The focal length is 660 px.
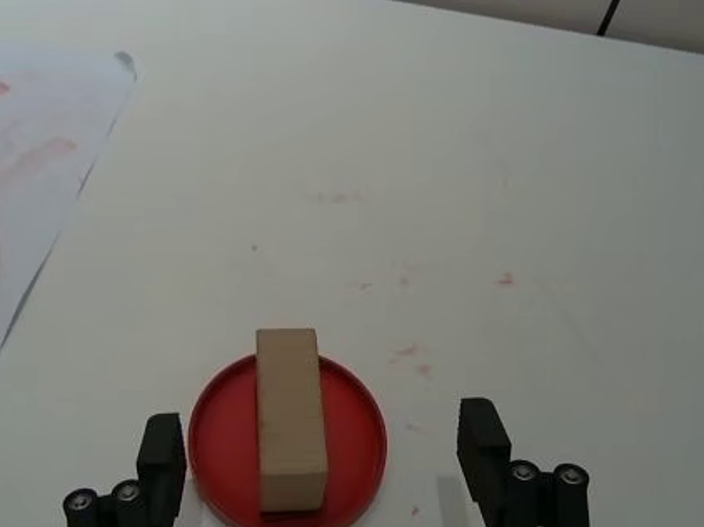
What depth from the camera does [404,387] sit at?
0.773ft

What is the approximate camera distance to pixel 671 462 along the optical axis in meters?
0.231

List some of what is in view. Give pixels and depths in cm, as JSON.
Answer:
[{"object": "stamp", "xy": [287, 414], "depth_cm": 18.4}]

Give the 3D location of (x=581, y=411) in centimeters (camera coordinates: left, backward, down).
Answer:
(-8.1, -24.0, 5.3)

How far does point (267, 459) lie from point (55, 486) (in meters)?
0.074

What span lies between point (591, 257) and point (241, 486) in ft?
0.582

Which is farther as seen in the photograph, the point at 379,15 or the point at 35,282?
the point at 379,15

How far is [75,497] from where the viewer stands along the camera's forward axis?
0.468ft

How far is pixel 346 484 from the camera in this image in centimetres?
20.5

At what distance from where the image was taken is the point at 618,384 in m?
0.249

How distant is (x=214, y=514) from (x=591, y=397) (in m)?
0.139

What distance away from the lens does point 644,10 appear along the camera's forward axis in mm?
402

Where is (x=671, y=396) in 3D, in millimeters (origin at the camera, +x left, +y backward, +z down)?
(-117, -249, 49)

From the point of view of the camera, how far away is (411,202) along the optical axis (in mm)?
296

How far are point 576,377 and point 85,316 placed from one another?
182 millimetres

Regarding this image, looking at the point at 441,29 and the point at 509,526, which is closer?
the point at 509,526

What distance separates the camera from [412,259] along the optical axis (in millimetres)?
275
